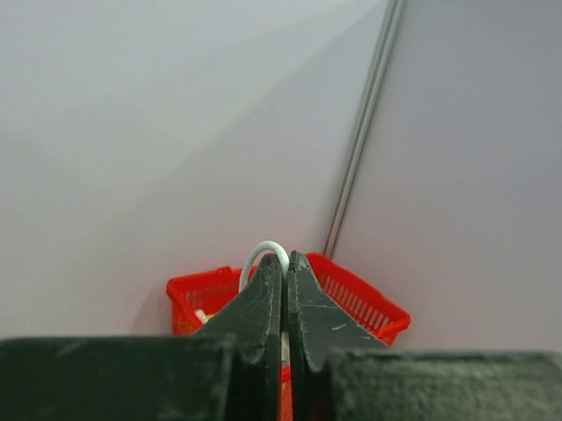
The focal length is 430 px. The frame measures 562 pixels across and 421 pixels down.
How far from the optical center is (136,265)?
0.82 meters

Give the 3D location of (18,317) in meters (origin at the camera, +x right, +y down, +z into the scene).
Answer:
(-0.444, 0.181, 0.718)

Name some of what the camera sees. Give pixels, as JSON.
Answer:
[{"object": "white cable", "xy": [274, 246]}]

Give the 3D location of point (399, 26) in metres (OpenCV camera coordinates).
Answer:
(0.273, -0.425, 0.980)

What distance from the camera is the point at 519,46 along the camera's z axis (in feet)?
2.60

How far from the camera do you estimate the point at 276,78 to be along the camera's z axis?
0.85 m

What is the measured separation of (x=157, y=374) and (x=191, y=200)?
0.83m

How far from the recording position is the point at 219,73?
772 mm

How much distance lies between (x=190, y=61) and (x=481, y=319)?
755 millimetres

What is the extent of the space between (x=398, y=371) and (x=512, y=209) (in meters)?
0.90

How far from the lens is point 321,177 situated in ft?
3.48

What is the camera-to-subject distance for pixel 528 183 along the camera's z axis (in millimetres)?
792

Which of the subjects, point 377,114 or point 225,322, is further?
point 377,114

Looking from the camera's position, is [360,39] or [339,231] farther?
[339,231]

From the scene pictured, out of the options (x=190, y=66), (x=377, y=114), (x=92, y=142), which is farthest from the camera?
(x=377, y=114)

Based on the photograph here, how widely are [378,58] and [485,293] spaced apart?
22.77 inches

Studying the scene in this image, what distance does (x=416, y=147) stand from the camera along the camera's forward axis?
0.96 m

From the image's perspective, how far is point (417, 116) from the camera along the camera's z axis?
956mm
